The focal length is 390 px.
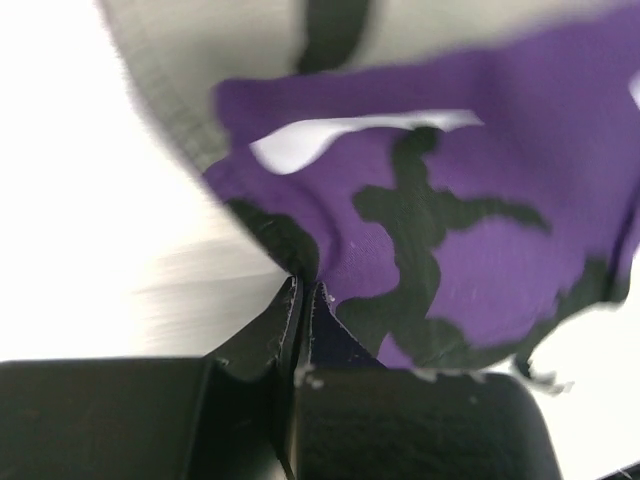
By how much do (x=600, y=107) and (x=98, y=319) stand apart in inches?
8.56

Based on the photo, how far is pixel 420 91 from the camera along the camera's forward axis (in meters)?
0.144

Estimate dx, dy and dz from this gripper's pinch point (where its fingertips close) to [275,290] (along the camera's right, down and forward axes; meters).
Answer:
(-0.011, 0.000, 0.001)

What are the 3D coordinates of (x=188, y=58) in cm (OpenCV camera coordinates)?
(-3.8, -5.5, 11.6)

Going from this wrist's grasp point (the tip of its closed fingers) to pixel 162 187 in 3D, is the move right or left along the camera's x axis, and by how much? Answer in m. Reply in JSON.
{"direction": "left", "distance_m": 0.045}

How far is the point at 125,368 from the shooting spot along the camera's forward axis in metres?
0.033

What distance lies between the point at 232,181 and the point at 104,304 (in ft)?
0.196

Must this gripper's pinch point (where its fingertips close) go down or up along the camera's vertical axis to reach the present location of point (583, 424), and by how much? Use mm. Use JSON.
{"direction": "down", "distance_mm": 100}

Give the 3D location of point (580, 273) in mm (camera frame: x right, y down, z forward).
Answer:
(136, 15, 201)

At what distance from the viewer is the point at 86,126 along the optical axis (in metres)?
0.113

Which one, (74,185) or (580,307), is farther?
(580,307)

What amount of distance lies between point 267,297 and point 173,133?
2.63 inches

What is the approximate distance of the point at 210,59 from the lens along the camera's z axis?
0.118 meters

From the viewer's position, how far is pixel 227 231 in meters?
0.137

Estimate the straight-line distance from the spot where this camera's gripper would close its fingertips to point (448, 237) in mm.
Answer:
66

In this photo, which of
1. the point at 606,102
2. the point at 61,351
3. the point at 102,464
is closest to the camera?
the point at 102,464

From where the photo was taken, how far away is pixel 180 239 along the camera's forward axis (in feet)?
0.434

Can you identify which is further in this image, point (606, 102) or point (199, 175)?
point (606, 102)

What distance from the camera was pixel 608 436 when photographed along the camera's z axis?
26.8cm

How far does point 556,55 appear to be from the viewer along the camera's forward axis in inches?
6.06

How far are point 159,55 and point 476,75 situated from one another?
112 millimetres

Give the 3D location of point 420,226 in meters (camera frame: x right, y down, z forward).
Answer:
(0.042, -0.007, 0.162)

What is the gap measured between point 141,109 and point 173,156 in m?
0.016

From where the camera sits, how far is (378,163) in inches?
5.81

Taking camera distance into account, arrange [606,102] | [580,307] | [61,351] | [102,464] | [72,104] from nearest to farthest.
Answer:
1. [102,464]
2. [72,104]
3. [61,351]
4. [606,102]
5. [580,307]

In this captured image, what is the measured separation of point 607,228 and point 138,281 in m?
0.217
